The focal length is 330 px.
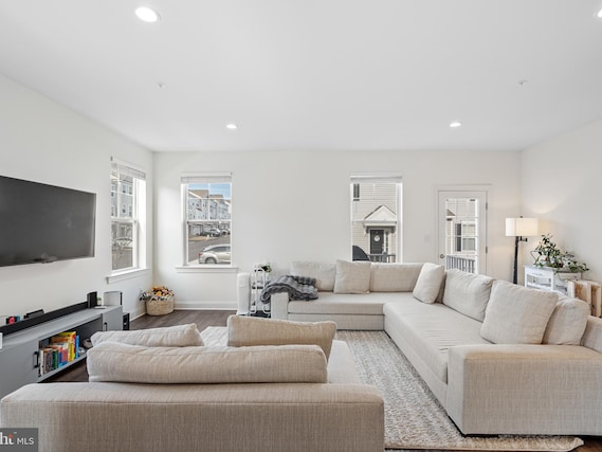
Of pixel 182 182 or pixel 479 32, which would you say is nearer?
pixel 479 32

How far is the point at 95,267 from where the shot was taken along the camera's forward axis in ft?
13.2

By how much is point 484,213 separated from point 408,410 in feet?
13.2

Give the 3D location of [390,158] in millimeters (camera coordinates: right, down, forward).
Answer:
(1464, -1101, 5387)

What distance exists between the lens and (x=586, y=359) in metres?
1.96

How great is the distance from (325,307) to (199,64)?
3.00 meters

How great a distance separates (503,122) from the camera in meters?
3.93

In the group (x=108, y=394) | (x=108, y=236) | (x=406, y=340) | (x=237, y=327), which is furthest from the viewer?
(x=108, y=236)

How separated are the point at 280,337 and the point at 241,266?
3.95 m

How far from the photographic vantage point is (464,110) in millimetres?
3560

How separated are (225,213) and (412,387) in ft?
12.8

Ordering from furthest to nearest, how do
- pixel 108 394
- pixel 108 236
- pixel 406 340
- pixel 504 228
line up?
pixel 504 228 > pixel 108 236 > pixel 406 340 > pixel 108 394

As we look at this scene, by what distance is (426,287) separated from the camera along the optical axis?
4034 millimetres

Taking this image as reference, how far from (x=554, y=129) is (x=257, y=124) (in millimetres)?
3790

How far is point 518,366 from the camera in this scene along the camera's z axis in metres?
1.97

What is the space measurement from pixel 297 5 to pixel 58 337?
11.2ft

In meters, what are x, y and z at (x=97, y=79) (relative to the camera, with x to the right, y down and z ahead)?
(-1.75, -1.26, 2.87)

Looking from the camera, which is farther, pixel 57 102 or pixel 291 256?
pixel 291 256

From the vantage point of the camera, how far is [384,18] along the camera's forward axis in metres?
2.02

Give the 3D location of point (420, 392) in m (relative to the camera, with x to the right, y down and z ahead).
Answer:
(0.94, 1.31, 2.60)

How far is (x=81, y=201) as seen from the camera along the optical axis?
363 centimetres

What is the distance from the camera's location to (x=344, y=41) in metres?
2.27
